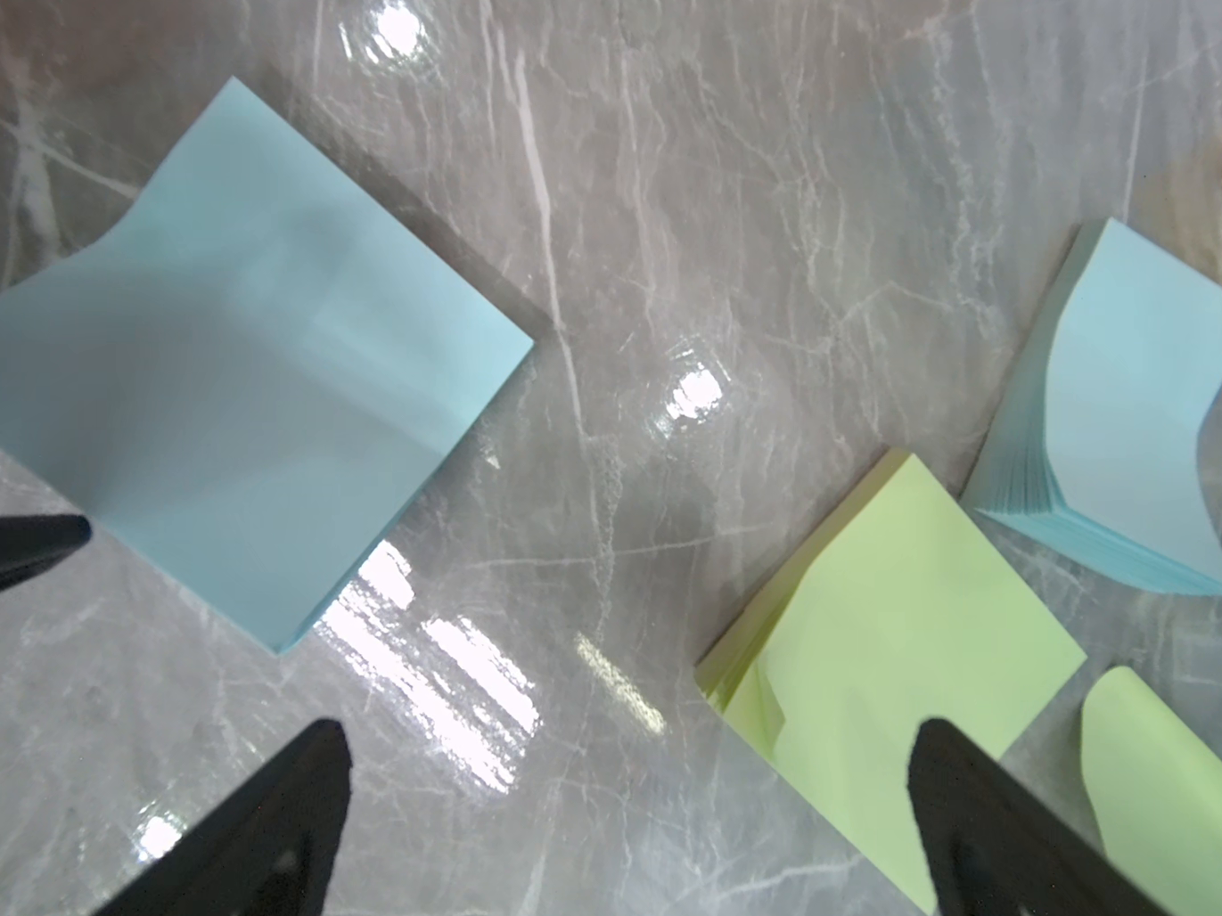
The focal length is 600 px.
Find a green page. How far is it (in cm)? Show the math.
Position in the image: (901, 632)
Endpoints: (803, 796), (1013, 572)
Span in pixels = √((1013 - 803)² + (796 - 572)²) = 307 px
Actual span ≈ 7.6 cm
Depth = focal length × actual span / span in pixels = 600 × 7.6 / 307 = 14.9 cm
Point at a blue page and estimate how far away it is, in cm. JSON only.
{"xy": [235, 375], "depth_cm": 12.1}
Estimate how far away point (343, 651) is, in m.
0.144
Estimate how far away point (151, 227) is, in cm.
12.1
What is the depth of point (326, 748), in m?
0.089
